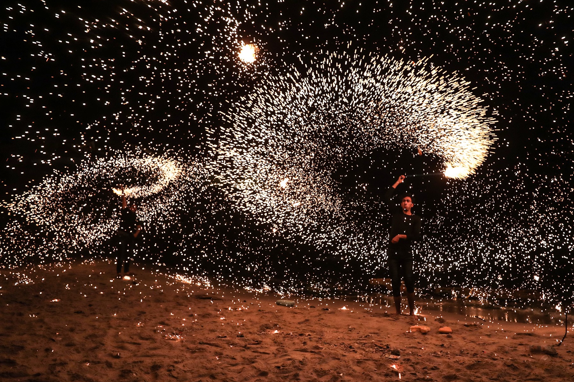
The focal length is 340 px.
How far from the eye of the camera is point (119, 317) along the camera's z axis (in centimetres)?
601

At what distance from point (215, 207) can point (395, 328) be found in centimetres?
2244

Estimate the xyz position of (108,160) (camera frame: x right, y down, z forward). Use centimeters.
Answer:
(-1021, -178, 2147)

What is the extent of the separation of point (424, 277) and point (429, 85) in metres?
9.01

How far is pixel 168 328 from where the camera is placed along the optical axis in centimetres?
545

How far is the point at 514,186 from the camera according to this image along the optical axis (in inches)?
922

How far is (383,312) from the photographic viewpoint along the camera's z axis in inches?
271

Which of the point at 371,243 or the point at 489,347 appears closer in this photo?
the point at 489,347

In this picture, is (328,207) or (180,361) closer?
(180,361)

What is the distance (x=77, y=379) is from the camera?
3460 mm

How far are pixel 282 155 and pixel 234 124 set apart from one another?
133 inches

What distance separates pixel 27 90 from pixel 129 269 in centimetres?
895

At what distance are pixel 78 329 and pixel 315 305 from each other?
4.69 m

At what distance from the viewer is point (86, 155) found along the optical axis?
67.3 ft

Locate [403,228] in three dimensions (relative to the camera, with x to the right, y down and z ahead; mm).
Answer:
(2242, 711, 6286)

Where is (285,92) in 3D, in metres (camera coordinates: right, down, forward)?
(0.03, -3.89, 13.80)

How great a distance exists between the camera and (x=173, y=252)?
21660mm

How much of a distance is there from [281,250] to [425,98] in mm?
14650

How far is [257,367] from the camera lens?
3804 millimetres

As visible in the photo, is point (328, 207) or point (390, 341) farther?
point (328, 207)

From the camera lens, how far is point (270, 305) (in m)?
7.73

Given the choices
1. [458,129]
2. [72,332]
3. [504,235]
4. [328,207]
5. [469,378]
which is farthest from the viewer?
[328,207]

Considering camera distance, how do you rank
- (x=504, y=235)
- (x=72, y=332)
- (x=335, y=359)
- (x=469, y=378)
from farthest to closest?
(x=504, y=235) → (x=72, y=332) → (x=335, y=359) → (x=469, y=378)
